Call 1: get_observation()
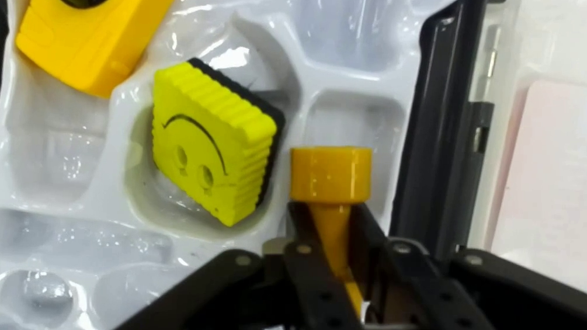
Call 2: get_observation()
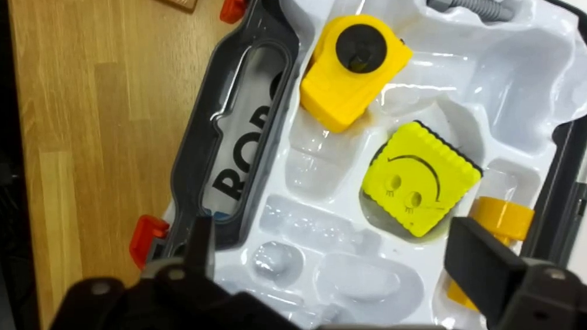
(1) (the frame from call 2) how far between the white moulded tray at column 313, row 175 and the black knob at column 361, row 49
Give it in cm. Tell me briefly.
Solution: They're about 7.9 cm apart.
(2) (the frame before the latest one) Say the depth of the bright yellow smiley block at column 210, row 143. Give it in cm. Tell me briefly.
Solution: Somewhere near 15.3 cm.
